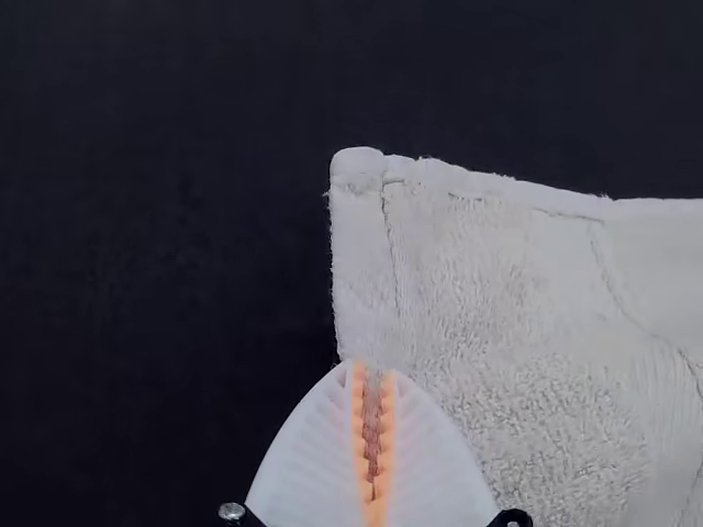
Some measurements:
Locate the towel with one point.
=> (516, 296)
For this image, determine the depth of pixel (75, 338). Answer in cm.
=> approximately 17.3 centimeters
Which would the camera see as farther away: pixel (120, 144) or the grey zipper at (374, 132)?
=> no grey zipper in view
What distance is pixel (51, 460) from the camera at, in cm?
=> approximately 15.4 centimeters
